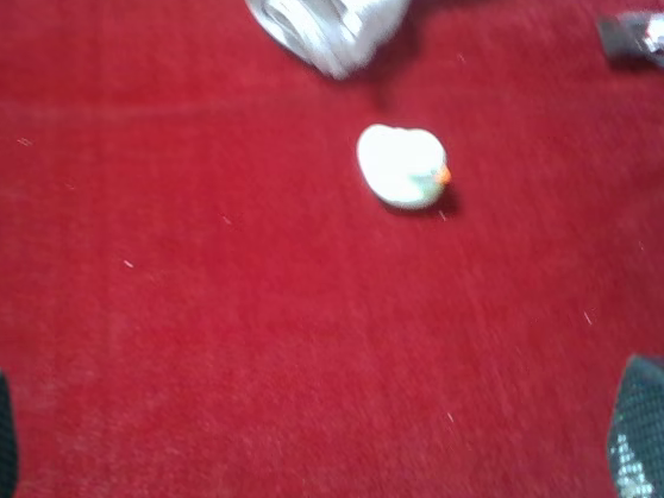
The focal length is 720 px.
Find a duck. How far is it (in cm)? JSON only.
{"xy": [403, 161], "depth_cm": 39.8}
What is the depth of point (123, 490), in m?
0.344
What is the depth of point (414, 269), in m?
0.402
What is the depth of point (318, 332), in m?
0.383
